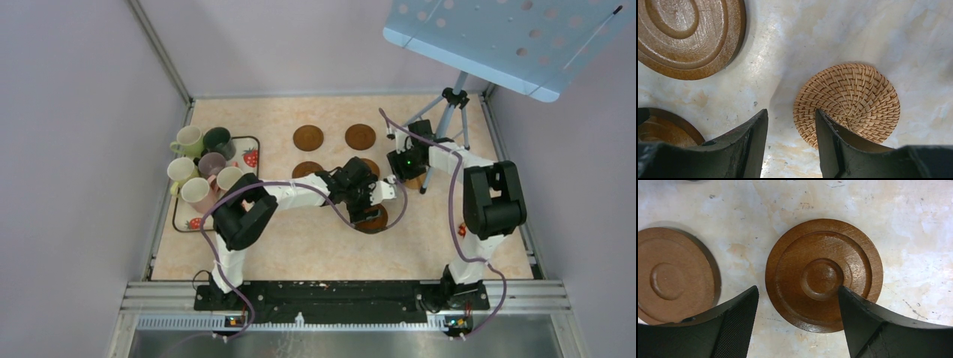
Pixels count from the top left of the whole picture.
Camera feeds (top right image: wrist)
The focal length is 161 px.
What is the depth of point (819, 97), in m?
0.15
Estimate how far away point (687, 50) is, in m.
0.13
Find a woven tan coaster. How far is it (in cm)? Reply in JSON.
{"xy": [847, 101], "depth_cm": 14.4}
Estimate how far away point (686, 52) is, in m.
0.13
